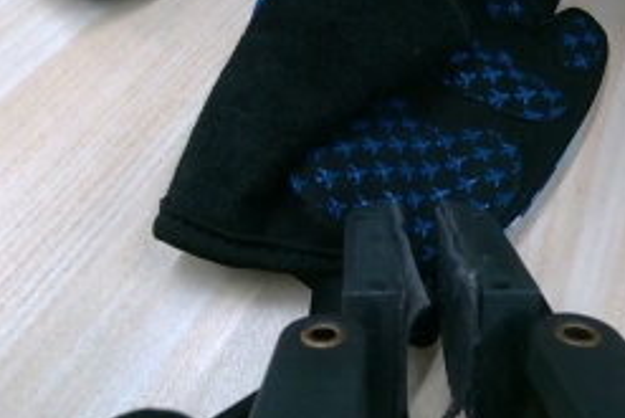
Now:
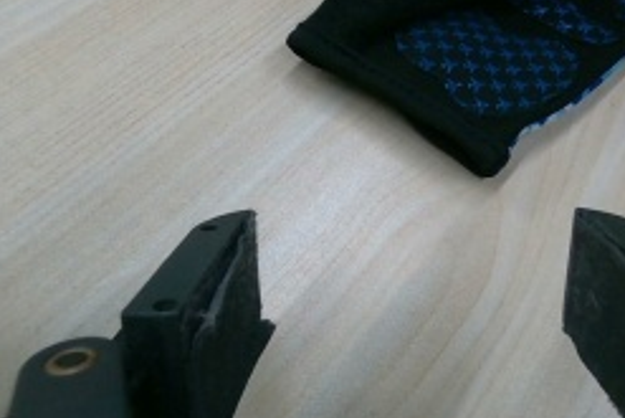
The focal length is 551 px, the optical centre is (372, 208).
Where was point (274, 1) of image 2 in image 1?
[134, 132]
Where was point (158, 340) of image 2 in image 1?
on the gripper
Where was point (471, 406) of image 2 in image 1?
out of view
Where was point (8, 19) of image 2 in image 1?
out of view
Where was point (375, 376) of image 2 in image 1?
out of view
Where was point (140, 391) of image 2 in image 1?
on the gripper
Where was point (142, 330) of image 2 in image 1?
on the gripper
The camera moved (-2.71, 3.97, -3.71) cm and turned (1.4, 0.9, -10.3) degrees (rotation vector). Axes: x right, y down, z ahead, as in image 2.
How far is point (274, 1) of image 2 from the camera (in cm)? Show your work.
Same point in image 1: (134, 132)
Lens distortion: small
Without the rotation = (134, 132) rotated by (-1.4, -0.9, 10.3) degrees = (141, 103)
Disparity in x = 141 - 274 = -133 px
Pixels from centre = 141 - 372 = -231 px
Depth = (focal length × move right - pixels from centre × move ahead) / disparity = (551 × (-2.71) - (-231) × (-3.71)) / (-133) = (-1493.21 - 857.01) / (-133) = -2350.22 / (-133) = 17.7 cm
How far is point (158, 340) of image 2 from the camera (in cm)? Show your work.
Same point in image 1: it moves with the camera, so can't triangulate
Depth by eye ≈ 6.5 cm
